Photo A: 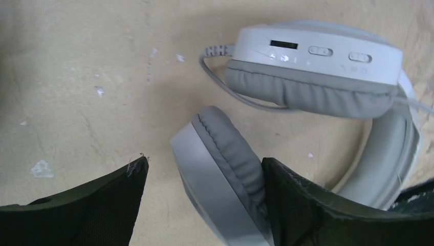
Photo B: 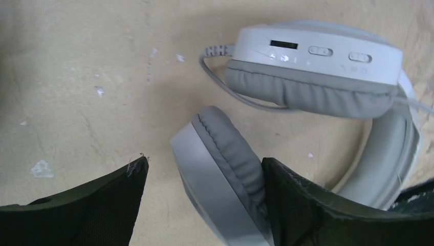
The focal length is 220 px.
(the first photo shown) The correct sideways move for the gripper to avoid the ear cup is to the left.
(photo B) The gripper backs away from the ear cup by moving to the left.
